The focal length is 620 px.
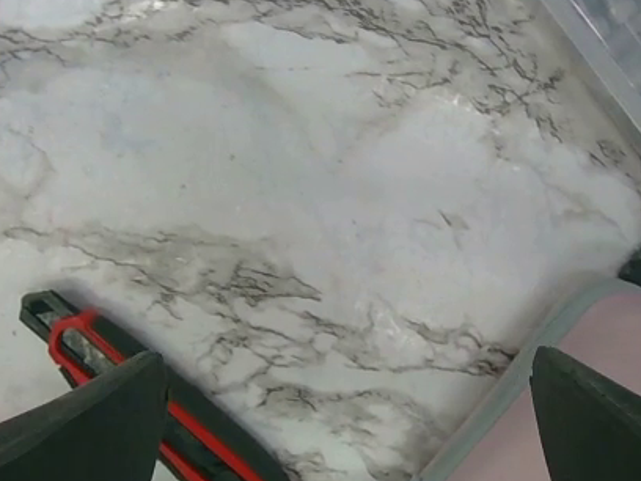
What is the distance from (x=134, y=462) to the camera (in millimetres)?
127

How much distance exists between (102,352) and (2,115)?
105 millimetres

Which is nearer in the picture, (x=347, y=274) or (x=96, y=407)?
(x=96, y=407)

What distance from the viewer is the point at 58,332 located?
26.4 centimetres

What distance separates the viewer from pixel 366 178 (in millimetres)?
264

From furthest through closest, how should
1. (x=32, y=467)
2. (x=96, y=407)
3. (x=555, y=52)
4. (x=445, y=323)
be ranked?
(x=445, y=323), (x=555, y=52), (x=96, y=407), (x=32, y=467)

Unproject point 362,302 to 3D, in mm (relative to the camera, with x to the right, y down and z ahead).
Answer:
(19, 28, 274)

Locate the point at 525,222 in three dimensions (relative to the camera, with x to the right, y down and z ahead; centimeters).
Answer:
(9.0, -0.8, 26.5)

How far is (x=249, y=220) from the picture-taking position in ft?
0.883

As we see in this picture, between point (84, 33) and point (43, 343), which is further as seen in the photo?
point (43, 343)

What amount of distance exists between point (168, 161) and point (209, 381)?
0.100 meters

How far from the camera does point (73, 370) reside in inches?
10.54

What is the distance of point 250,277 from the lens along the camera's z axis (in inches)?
10.79

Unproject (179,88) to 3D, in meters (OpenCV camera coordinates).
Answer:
(-0.056, -0.061, 0.260)

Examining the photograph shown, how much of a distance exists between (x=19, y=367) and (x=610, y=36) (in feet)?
0.931

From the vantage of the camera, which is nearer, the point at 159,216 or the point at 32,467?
the point at 32,467

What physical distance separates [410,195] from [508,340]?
0.081 meters

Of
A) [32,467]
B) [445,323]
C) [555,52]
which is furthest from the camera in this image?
[445,323]

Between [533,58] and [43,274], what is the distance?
8.95 inches

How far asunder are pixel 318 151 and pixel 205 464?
14.8 centimetres

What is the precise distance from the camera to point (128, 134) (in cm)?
26.4

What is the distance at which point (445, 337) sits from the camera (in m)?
0.276

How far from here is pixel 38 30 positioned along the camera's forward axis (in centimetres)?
25.7
